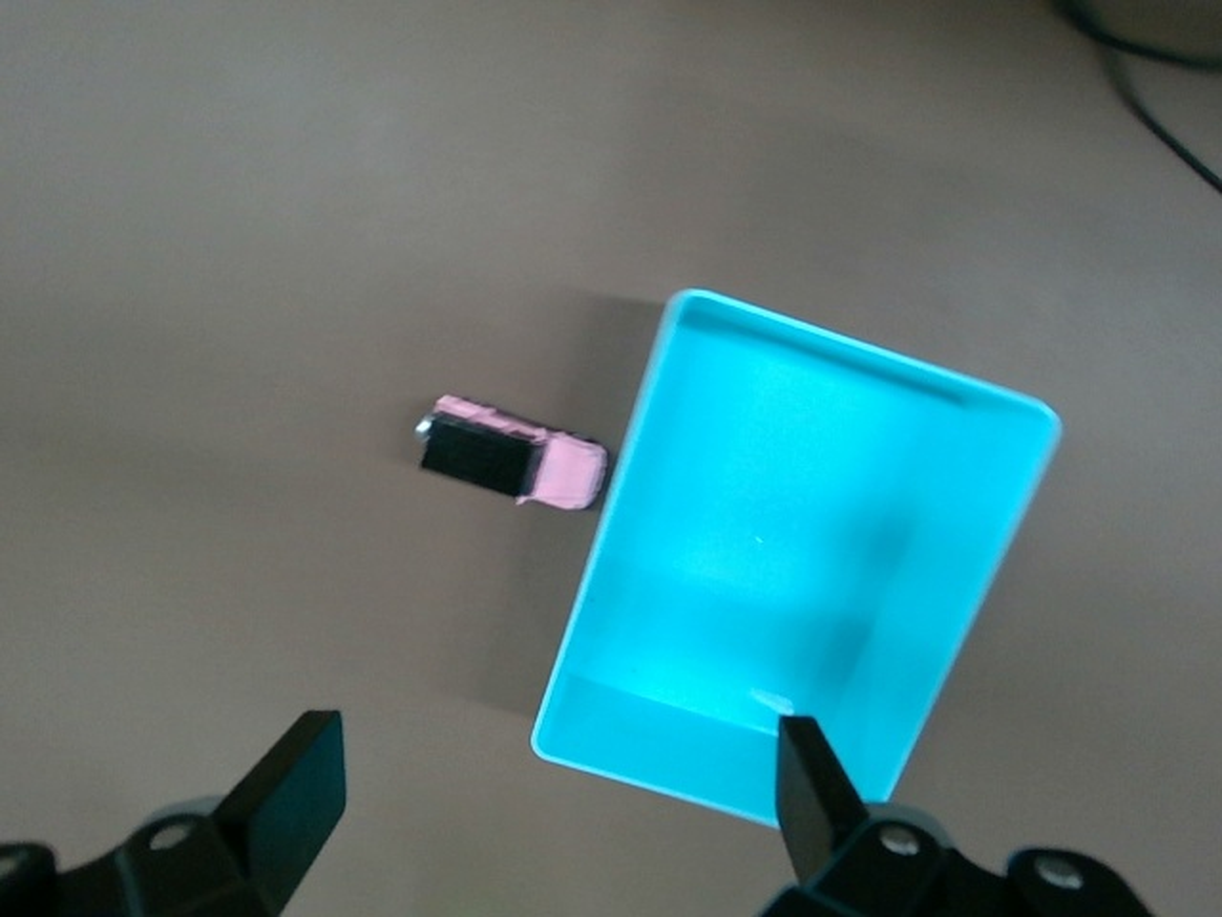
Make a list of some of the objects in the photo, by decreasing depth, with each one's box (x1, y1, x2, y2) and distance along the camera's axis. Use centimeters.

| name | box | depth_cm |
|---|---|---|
| blue plastic bin | [533, 290, 1060, 825] | 55.9 |
| pink and black toy car | [416, 395, 607, 510] | 51.1 |

